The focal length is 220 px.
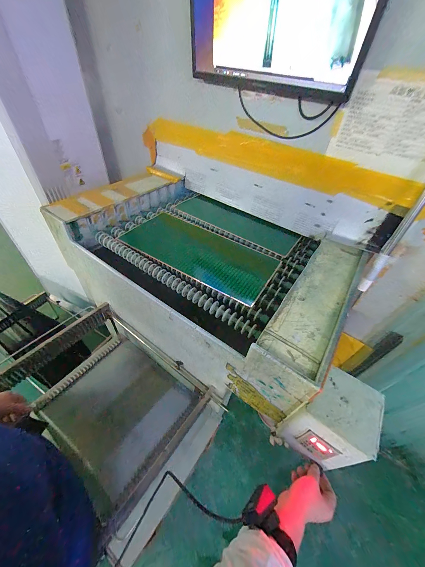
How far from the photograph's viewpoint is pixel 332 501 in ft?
1.48

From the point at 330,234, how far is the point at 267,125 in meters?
0.42

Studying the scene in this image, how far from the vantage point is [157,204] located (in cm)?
97.7

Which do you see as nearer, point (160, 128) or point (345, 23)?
point (345, 23)

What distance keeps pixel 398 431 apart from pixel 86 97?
6.607 feet

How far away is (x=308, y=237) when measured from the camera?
0.83 meters

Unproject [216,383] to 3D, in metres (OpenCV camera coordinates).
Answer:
(0.014, 0.305, 0.672)

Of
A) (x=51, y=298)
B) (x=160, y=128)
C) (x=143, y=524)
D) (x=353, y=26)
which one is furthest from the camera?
(x=51, y=298)

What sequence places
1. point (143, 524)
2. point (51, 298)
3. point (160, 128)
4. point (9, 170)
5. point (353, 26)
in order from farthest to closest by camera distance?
point (51, 298)
point (9, 170)
point (160, 128)
point (143, 524)
point (353, 26)

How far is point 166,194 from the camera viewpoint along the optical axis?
1.00m

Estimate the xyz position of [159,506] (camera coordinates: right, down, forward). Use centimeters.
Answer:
(-16.0, 67.5, 66.6)

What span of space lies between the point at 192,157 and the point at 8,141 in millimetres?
750

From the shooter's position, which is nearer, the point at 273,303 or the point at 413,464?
the point at 273,303

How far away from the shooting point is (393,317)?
824mm

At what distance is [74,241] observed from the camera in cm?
72.1

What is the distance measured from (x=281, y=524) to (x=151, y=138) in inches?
49.76

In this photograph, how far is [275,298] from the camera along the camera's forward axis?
24.82 inches

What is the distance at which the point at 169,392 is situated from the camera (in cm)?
87.9

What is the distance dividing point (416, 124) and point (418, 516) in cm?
169.6

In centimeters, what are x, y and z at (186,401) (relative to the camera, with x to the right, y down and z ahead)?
(-10.0, 45.4, 85.0)

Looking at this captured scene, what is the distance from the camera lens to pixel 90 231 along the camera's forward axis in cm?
78.2

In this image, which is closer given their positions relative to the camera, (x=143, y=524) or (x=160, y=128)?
(x=143, y=524)

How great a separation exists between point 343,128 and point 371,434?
0.73 m
